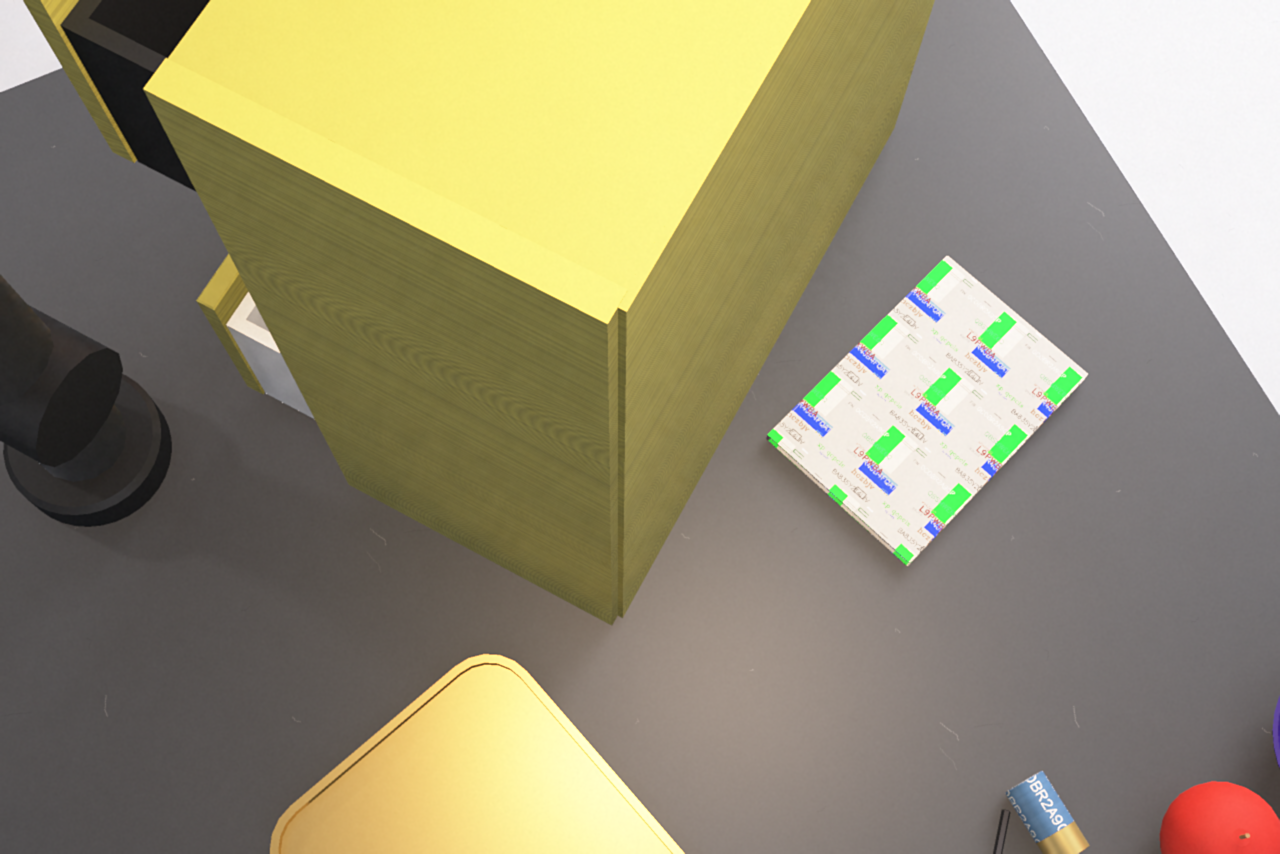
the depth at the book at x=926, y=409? about 42 inches
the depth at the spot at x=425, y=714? about 40 inches
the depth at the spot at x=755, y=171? about 27 inches
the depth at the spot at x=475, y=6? about 24 inches
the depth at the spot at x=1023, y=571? about 41 inches
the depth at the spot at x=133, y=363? about 43 inches
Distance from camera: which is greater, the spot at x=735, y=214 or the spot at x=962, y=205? the spot at x=962, y=205
